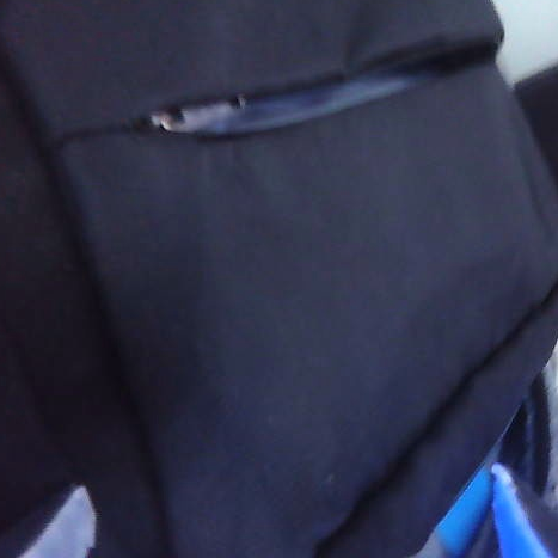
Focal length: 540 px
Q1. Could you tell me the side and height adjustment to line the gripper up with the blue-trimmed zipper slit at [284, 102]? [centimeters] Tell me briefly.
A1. Roughly 0.9 cm to the left and 4.5 cm up.

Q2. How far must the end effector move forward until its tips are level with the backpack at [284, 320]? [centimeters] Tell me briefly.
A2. Approximately 5.7 cm.

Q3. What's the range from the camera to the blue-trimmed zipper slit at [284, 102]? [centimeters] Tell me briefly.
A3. 16.2 cm.

